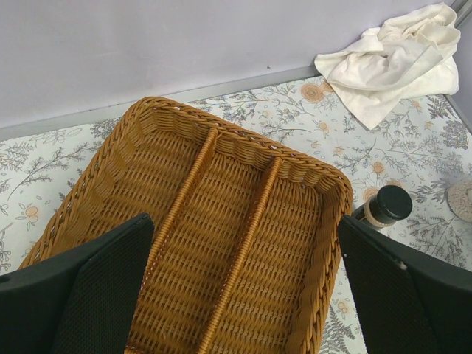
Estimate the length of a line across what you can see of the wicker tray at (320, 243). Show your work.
Real size ≈ 29.6 cm
Edge pixels: (69, 192), (330, 301)
Size in pixels = √((330 − 69)² + (301 − 192)²) = 283 px
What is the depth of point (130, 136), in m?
0.390
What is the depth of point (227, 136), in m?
0.399
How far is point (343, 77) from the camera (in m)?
0.536
